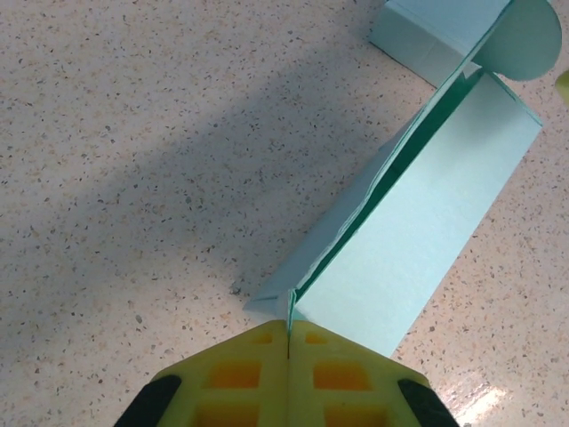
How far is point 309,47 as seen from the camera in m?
0.29

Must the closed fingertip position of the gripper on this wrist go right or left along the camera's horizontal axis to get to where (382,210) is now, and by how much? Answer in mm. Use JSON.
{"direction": "right", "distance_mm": 38}

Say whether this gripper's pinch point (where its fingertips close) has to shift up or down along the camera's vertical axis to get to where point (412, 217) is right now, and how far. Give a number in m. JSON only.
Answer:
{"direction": "up", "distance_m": 0.032}

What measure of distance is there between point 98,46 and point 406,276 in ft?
0.95

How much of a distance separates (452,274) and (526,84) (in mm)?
193

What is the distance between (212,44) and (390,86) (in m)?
0.15

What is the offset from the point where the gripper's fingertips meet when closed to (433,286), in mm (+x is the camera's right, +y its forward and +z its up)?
(56, 40, 6)

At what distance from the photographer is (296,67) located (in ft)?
0.94

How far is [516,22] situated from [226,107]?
0.19 meters

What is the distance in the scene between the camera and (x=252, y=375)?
70 millimetres

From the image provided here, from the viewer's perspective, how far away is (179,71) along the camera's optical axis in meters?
0.28

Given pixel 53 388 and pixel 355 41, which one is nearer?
pixel 53 388

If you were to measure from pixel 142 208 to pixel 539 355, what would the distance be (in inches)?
11.61

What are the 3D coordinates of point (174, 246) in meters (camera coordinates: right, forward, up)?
(-0.075, 0.237, -0.023)

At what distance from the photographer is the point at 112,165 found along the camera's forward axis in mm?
250

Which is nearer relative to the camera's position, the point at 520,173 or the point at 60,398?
the point at 60,398

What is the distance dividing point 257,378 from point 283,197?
0.19 meters

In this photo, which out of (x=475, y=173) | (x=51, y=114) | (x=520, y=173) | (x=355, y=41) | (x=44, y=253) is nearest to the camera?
(x=475, y=173)

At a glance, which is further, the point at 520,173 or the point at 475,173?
the point at 520,173

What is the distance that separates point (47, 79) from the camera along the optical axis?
0.26 metres

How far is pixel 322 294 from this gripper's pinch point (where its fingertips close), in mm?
33

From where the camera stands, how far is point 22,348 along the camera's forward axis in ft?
0.69

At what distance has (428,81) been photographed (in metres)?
0.29

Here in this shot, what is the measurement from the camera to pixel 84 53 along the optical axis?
0.896 feet

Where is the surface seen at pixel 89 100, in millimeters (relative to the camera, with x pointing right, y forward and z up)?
(-149, 262, 86)

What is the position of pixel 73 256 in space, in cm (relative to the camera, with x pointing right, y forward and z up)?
(-14.1, 22.9, -2.9)

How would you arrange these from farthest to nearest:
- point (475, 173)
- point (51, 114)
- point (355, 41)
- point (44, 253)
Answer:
point (355, 41), point (51, 114), point (44, 253), point (475, 173)
